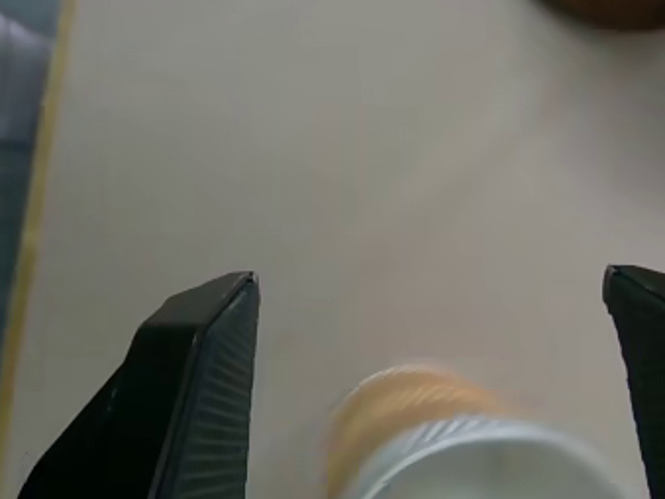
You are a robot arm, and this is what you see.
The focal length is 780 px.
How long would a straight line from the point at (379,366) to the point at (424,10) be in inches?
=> 4.3
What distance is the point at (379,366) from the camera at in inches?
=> 9.5
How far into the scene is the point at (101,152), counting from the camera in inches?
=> 8.9
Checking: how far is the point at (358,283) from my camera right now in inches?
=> 9.4
